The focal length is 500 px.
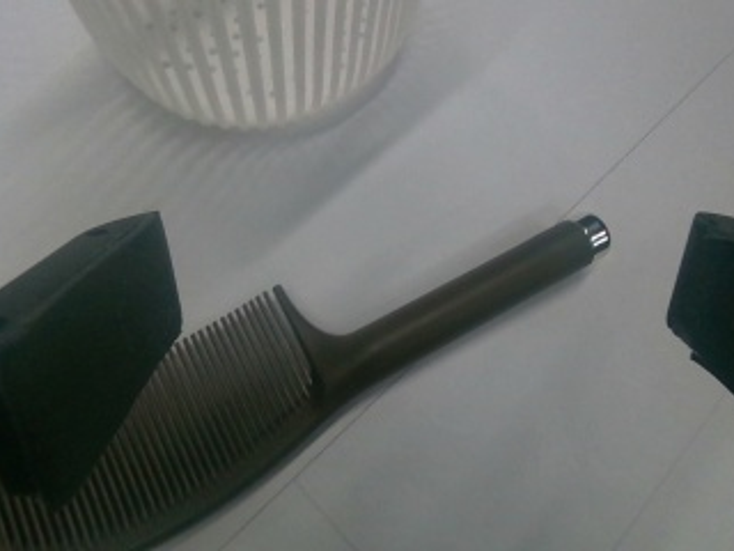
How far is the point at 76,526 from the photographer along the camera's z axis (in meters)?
0.144

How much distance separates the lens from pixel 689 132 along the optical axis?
219mm

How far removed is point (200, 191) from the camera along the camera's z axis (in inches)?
7.17

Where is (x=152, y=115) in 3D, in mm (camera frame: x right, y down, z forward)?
(-79, -59, 188)

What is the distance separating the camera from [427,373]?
0.173 m

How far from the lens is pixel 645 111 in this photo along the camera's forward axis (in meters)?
0.218

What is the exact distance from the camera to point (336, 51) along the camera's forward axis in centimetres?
15.8

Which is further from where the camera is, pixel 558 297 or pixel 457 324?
pixel 558 297

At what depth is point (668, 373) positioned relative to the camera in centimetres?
18.4

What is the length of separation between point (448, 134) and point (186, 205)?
0.105 meters

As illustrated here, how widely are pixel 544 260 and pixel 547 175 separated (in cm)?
4.9

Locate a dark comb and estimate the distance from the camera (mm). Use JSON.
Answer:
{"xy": [365, 345], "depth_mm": 161}

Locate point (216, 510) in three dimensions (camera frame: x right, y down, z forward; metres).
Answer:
(-0.046, 0.072, 0.154)

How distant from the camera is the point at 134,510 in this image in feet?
0.483

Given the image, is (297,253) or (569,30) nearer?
(297,253)

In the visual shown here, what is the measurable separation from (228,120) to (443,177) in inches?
3.26

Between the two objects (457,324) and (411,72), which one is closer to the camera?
(457,324)

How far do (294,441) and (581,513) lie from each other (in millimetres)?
101
